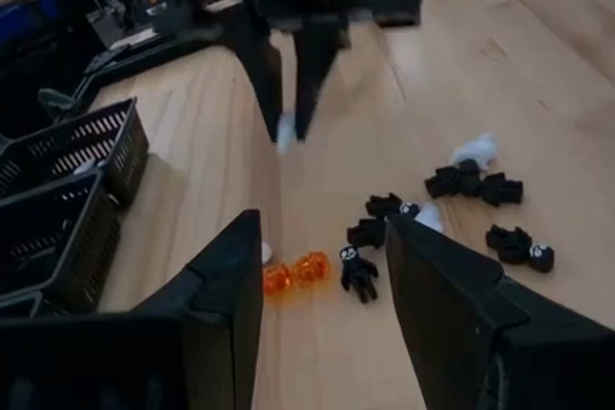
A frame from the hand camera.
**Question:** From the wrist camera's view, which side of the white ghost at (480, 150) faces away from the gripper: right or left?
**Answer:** right

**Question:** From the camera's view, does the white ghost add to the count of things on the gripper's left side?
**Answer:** no

